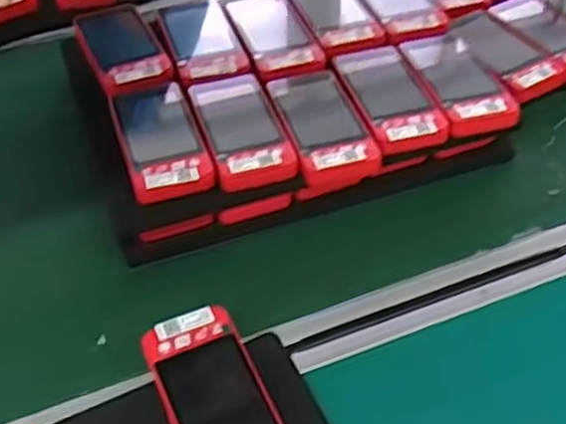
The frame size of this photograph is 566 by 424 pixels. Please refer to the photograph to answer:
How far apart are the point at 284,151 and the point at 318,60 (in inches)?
4.62

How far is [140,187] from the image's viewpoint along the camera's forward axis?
0.54 meters

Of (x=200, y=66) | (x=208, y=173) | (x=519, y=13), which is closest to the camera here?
(x=208, y=173)

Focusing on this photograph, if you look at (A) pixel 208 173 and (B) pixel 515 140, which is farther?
(B) pixel 515 140

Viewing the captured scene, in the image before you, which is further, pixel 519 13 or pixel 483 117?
pixel 519 13

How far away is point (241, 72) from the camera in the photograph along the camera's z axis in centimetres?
62.6

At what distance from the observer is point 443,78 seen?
0.64 m

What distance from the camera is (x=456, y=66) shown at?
25.39 inches

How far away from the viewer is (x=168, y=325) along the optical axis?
49.5 centimetres

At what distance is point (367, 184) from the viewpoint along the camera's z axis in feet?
2.08

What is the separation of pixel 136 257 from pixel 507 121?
1.032 feet

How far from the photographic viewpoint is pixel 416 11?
26.94 inches

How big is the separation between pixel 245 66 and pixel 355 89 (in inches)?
3.72

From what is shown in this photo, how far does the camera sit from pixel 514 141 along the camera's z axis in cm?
64.6

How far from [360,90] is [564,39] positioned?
0.777ft

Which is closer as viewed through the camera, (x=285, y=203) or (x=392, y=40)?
(x=285, y=203)

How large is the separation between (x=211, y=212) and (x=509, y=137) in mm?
265

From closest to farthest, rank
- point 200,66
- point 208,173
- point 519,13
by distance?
point 208,173
point 200,66
point 519,13

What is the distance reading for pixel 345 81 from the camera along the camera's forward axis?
62.8 centimetres

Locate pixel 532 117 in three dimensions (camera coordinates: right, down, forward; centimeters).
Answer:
(21.7, -8.2, 65.8)

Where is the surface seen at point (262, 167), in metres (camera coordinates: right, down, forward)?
(-0.016, -0.033, 0.559)

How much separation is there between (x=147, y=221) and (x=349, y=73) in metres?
0.22

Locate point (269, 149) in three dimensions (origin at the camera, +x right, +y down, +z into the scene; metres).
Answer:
(-0.010, -0.048, 0.568)
